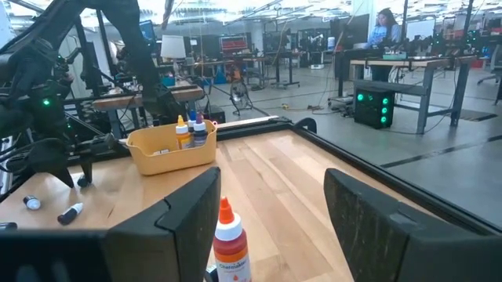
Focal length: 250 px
You point straight at the orange-capped bottle seen at (230,243) after moving 3.0cm to the left and 12.1cm down.
The orange-capped bottle seen at (230,243) lies at roughly 24.0cm from the camera.
